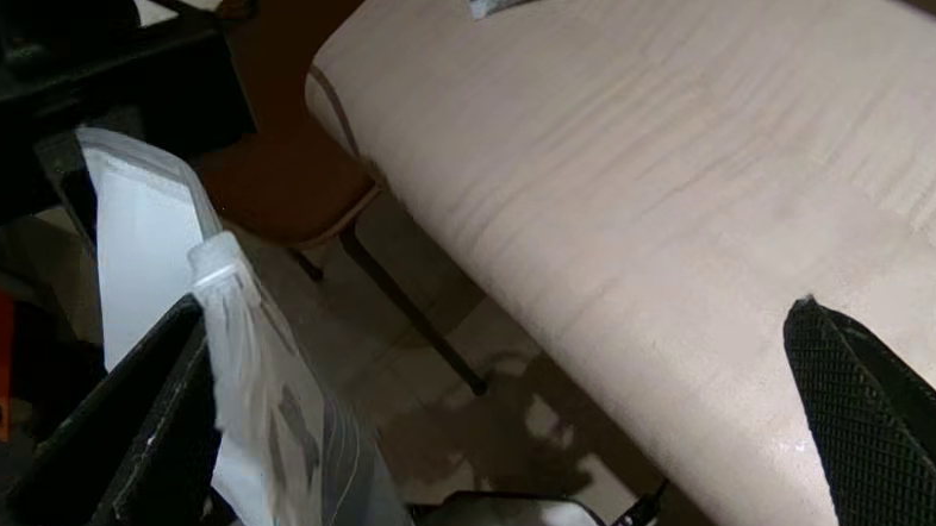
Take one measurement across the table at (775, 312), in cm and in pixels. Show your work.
Actual size ≈ 23.1 cm
Edges: (691, 499), (914, 10)
Size in pixels = √((914 - 691)² + (499 - 10)²) = 537 px
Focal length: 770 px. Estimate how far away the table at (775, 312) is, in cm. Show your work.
Depth = focal length · actual size / size in pixels = 770 · 23.1 / 537 = 33.1 cm
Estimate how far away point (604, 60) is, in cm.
38.9
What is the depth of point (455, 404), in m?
1.215
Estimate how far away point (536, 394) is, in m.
1.158
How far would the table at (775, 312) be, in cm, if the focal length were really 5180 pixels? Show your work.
Depth = focal length · actual size / size in pixels = 5180 · 23.1 / 537 = 222.8 cm
